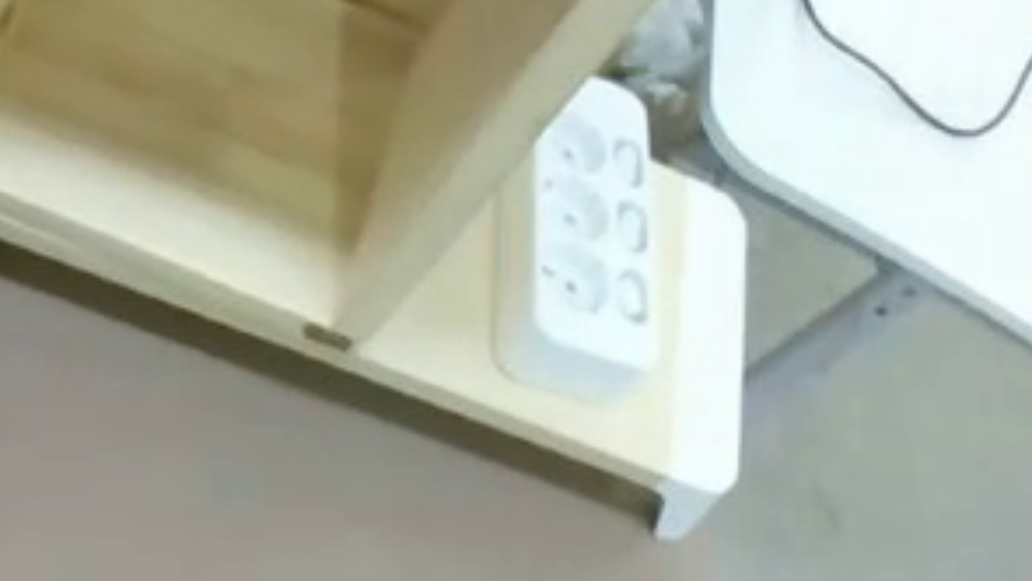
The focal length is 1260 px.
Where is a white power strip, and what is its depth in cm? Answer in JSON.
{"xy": [578, 327], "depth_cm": 57.1}
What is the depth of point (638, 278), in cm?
60.1
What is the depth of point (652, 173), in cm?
69.4
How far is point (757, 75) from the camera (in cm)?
88.9
